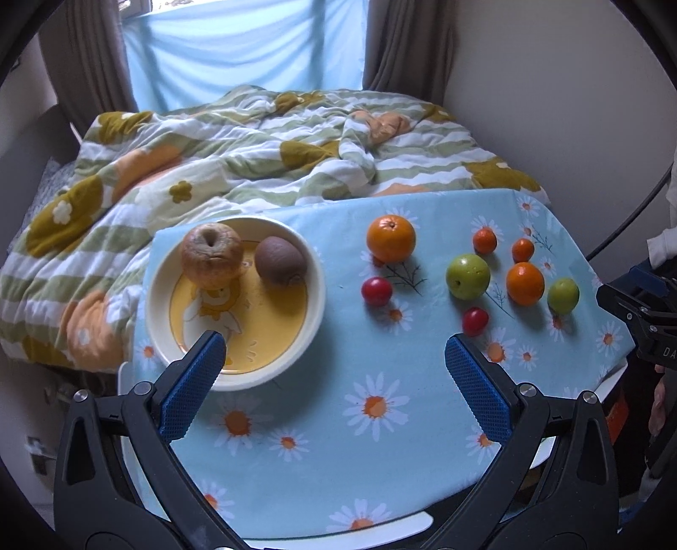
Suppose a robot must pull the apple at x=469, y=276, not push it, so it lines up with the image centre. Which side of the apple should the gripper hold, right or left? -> Left
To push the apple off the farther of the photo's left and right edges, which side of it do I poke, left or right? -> Right
